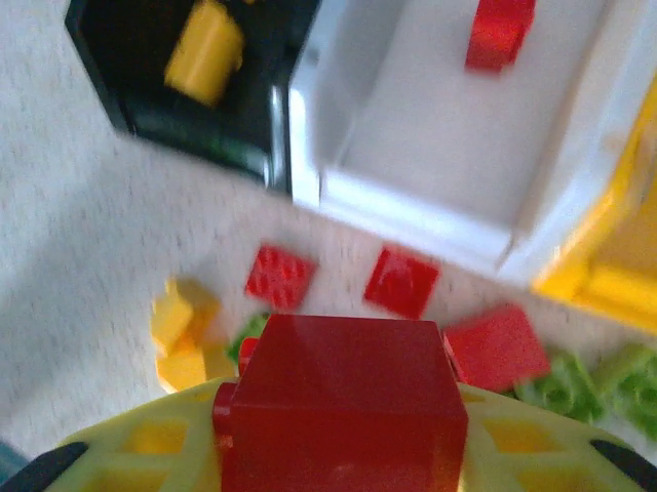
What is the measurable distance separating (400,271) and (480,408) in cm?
13.2

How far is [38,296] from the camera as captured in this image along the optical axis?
0.29 m

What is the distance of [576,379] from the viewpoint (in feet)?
0.61

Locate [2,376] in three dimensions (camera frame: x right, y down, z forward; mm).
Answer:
(-242, 94, 294)

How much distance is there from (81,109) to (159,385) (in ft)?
0.66

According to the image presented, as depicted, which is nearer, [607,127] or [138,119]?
[607,127]

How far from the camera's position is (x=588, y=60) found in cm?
18.6

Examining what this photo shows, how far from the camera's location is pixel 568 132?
0.17 m

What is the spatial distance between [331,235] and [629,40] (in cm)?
15.6

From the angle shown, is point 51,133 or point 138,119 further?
point 51,133

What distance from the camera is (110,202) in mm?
273

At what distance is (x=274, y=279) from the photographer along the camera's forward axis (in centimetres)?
22.2

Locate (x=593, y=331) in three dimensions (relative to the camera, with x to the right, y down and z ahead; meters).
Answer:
(0.134, 0.042, 0.203)

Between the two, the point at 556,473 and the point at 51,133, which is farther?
the point at 51,133

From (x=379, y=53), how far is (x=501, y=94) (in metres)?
0.07

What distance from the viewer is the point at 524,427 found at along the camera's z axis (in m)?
0.07

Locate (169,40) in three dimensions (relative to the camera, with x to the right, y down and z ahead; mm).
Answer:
(-95, -125, 237)

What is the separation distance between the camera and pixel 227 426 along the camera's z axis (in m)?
0.07

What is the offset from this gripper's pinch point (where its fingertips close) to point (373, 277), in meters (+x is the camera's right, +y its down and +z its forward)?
(0.021, -0.021, 0.114)

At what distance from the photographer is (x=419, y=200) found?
0.18 meters

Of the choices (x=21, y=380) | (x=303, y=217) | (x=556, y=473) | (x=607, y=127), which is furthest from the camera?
(x=21, y=380)

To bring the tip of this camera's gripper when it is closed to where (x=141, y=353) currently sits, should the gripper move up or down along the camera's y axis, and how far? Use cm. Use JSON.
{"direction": "down", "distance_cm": 3.4}

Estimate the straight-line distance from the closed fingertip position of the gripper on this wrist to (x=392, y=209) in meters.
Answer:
0.11

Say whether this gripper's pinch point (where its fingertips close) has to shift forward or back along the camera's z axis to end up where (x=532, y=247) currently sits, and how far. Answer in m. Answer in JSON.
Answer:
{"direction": "forward", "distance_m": 0.070}

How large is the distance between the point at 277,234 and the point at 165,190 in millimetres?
84

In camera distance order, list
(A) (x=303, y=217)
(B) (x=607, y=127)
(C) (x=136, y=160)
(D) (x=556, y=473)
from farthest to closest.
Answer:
(C) (x=136, y=160) > (A) (x=303, y=217) > (B) (x=607, y=127) > (D) (x=556, y=473)
